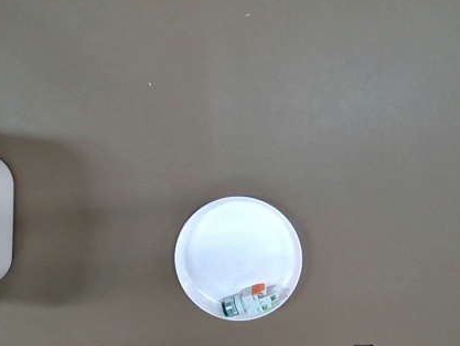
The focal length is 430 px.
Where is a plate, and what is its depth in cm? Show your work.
Position in the image: (237, 243)
Edges: (174, 258), (301, 258)
Size in the image = 301 - 174 = 127 px
Real size ~ 18.4 cm
Distance from the camera = focal length * real size / size in the image = 430 * 18.4 / 127 = 62.3 cm
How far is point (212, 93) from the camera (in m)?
0.605
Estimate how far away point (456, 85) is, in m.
0.593
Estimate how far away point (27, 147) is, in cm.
62.2
